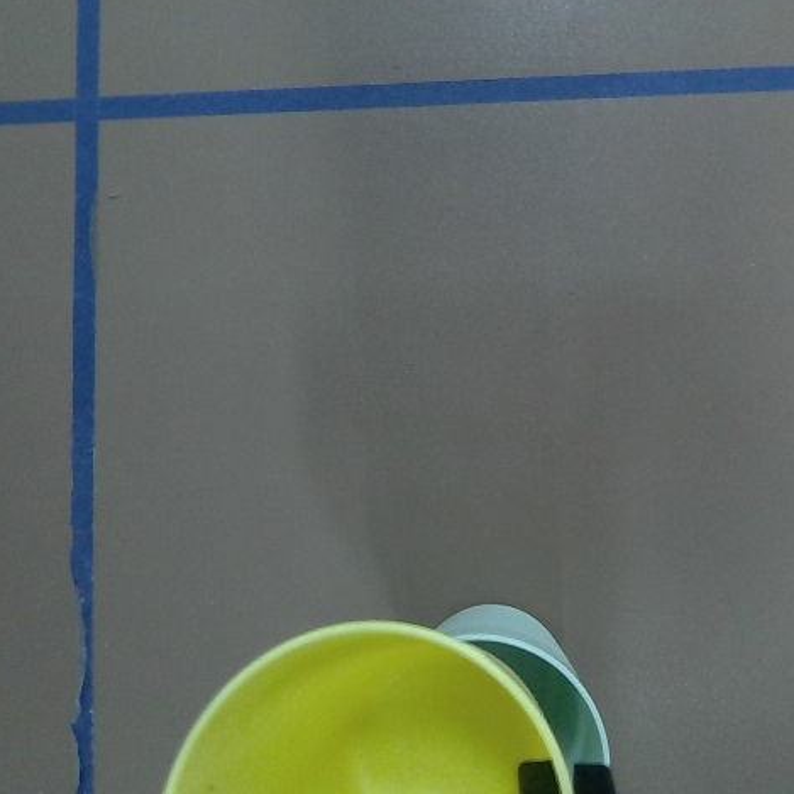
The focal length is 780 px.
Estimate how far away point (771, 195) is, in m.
0.322
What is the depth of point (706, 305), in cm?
32.2
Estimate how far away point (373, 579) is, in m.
0.324
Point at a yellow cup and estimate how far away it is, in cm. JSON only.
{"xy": [356, 708], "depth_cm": 20.5}
